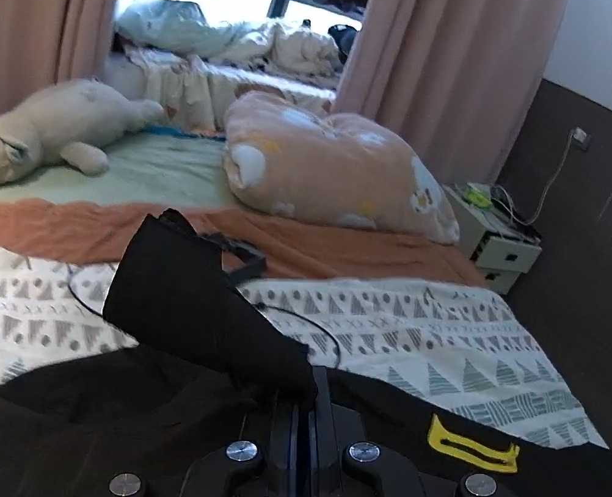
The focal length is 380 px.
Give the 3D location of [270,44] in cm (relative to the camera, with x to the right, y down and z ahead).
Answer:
(-15.7, -93.3, 153.0)

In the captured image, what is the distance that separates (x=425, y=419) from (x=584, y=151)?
1.479 meters

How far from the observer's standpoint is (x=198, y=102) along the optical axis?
1183 mm

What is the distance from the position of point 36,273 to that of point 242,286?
1.108 ft

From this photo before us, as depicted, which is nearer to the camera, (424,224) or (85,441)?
(85,441)

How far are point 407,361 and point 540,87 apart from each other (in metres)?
1.664

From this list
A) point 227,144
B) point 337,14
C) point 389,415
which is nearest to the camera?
point 389,415

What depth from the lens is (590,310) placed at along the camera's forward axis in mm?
1206

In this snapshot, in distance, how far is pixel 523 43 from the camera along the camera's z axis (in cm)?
127.4

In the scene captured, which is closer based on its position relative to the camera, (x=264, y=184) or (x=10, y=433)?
(x=10, y=433)

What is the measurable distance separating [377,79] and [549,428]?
3.973 feet

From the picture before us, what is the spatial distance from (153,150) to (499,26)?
4.524ft

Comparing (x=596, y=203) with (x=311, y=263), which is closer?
(x=311, y=263)

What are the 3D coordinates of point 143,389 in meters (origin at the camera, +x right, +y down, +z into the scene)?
(-0.186, 0.158, 0.378)

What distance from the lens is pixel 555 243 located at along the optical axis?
1402 mm

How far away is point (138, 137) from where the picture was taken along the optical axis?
3.300 ft

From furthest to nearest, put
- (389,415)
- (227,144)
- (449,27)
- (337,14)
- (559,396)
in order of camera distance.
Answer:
(337,14), (449,27), (227,144), (559,396), (389,415)

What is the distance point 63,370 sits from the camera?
1.166 ft

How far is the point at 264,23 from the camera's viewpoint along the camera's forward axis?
1530 mm

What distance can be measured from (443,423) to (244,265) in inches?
15.69

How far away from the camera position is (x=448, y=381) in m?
0.563

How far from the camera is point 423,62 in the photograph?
123.1cm

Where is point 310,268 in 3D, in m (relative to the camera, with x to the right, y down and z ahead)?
(0.008, 0.037, 0.688)
